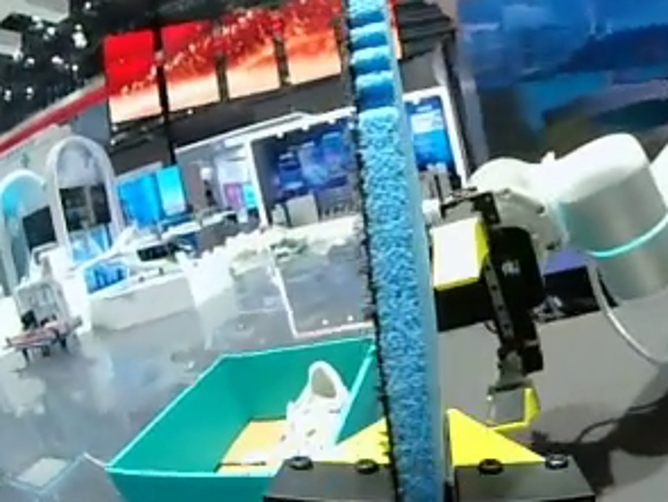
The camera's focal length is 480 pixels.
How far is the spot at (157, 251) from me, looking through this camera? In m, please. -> 6.45
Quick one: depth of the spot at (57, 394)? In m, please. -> 3.97
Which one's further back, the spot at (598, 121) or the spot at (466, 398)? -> spot at (598, 121)
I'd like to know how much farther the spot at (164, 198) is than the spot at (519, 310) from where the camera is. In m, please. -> 6.91
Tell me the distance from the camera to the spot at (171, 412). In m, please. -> 0.66
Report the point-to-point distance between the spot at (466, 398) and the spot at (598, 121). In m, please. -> 1.84
